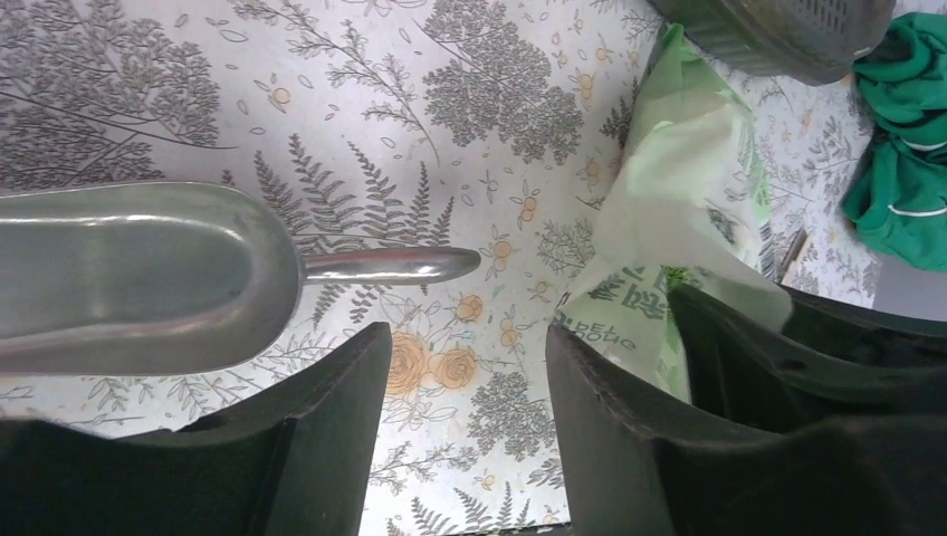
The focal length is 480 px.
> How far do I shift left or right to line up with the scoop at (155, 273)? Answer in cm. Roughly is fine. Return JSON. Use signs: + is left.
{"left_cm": 15}
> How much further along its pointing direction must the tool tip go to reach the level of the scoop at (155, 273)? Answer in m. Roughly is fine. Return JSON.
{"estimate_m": 0.06}
